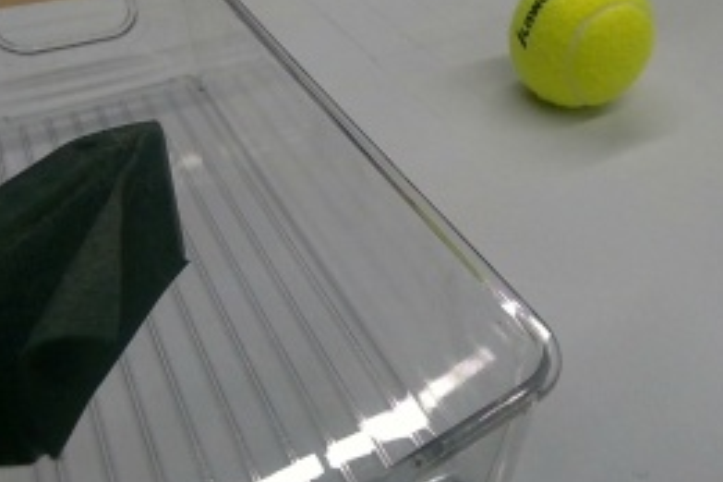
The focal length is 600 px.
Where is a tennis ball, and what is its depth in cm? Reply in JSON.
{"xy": [580, 26], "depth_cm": 25.7}
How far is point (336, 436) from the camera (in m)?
0.163
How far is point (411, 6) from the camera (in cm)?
37.6
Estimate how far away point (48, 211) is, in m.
0.063
